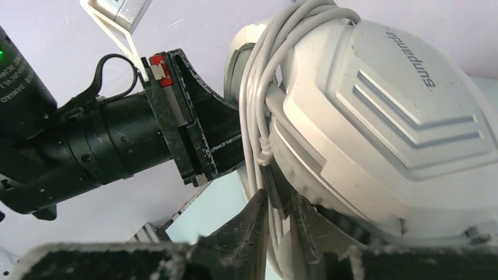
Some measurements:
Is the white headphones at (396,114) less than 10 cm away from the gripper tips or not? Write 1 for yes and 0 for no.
1

